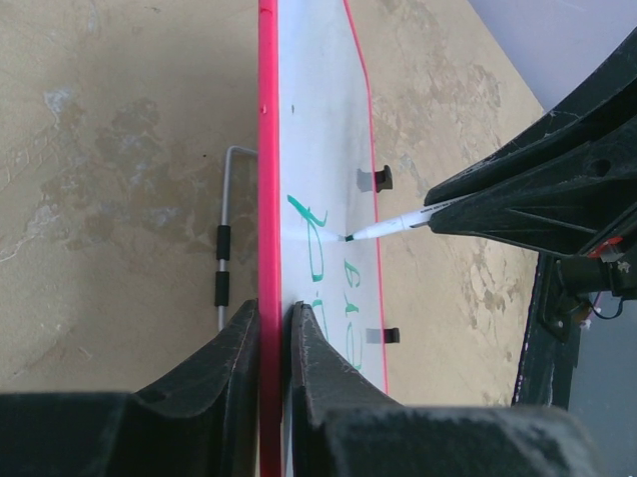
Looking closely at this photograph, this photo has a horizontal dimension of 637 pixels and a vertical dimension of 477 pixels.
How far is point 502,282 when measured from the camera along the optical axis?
1.856 feet

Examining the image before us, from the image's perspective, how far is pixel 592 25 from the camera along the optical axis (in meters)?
0.643

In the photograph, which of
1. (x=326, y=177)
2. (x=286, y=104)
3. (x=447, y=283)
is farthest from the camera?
(x=447, y=283)

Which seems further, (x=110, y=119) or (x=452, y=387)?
(x=452, y=387)

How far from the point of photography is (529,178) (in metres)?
0.207

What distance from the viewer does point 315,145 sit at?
0.647 ft

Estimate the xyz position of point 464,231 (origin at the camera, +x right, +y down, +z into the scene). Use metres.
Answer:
(0.078, -0.004, 0.235)

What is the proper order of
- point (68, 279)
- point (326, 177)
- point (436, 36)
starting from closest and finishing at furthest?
1. point (326, 177)
2. point (68, 279)
3. point (436, 36)

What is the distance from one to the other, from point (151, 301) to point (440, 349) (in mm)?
312

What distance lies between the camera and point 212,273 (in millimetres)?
320

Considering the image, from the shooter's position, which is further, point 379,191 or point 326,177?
point 379,191

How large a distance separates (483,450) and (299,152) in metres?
0.148

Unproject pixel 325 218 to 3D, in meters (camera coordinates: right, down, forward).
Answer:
(0.003, -0.009, 0.202)

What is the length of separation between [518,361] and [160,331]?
1.507ft

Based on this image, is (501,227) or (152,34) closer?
(501,227)

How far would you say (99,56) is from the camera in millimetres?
297

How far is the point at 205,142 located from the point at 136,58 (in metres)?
0.078

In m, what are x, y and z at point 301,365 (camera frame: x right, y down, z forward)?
(-0.004, 0.027, 0.090)

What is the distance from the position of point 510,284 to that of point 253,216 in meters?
0.391

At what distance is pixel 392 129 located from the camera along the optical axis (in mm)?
485

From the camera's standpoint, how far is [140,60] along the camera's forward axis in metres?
0.315

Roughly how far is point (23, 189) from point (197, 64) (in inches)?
6.55

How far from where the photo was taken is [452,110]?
0.570 m
